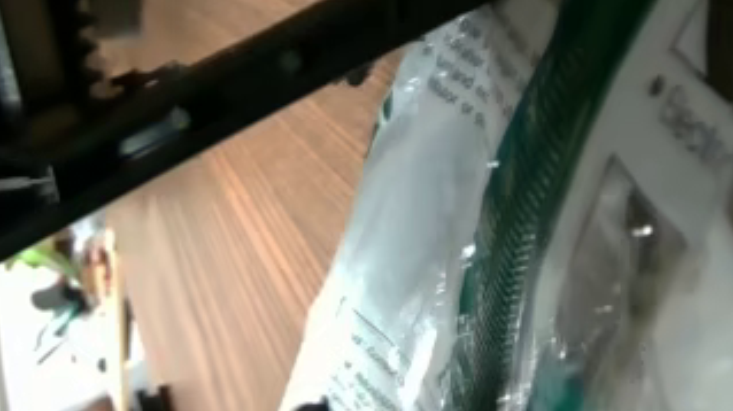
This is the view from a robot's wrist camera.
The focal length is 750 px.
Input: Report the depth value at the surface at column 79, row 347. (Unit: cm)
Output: Around 241.2 cm
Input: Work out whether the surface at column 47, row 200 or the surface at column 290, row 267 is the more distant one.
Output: The surface at column 290, row 267
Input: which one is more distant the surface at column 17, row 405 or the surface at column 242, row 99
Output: The surface at column 17, row 405
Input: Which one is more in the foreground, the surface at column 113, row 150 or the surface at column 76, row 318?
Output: The surface at column 113, row 150
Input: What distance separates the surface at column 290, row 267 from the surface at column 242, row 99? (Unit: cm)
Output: Around 12.9 cm
